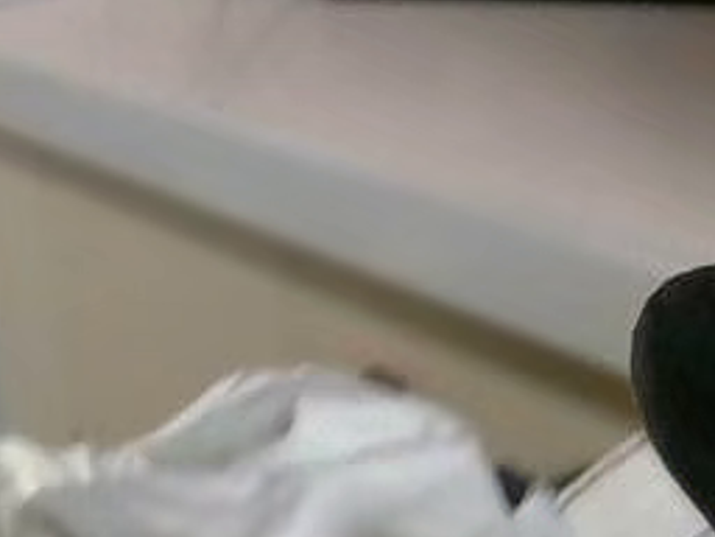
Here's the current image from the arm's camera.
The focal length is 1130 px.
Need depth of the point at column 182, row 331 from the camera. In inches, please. 16.9 inches.
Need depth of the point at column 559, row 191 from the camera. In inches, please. 14.4 inches.
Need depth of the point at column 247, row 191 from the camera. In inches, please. 15.2 inches.
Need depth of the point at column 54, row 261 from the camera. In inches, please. 18.6 inches.
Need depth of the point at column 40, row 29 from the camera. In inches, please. 18.7 inches.
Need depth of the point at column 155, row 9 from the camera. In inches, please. 20.1 inches.
